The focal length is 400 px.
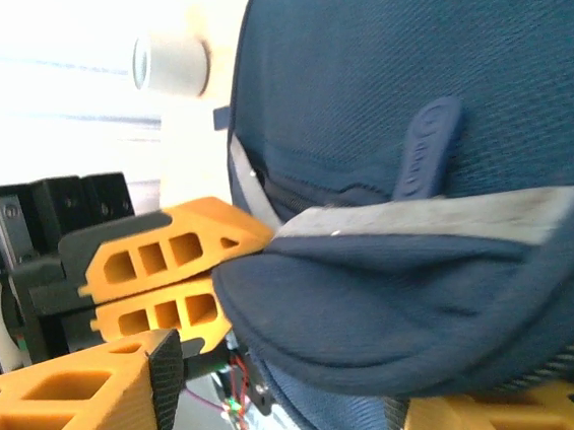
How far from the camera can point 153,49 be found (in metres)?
0.428

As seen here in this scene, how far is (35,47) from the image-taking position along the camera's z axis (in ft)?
1.780

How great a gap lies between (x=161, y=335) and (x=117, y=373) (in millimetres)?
17

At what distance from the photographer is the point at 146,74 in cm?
44.2

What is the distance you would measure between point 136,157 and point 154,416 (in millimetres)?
659

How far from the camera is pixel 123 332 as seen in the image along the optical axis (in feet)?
0.421

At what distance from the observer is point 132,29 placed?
606 millimetres

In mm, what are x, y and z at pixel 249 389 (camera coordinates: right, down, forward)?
(-41, 192, 438)

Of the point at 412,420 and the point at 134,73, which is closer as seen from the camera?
the point at 412,420

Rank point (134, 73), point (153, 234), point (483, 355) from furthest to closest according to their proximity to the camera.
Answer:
point (134, 73) → point (153, 234) → point (483, 355)

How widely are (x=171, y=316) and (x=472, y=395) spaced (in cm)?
9.6

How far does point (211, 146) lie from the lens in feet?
1.594

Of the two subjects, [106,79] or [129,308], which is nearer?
[129,308]

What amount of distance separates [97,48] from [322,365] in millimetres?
651

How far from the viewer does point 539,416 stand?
5.9cm

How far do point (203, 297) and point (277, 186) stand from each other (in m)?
0.057

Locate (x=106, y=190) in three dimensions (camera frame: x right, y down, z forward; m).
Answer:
(-0.079, -0.011, 0.172)

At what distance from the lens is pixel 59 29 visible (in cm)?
55.2

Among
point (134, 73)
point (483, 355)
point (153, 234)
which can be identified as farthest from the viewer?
point (134, 73)

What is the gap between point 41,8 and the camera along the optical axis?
20.94 inches

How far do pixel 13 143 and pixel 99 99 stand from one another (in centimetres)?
13.7

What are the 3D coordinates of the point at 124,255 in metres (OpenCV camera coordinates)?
(-0.054, 0.013, 0.132)

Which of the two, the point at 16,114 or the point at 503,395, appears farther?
the point at 16,114
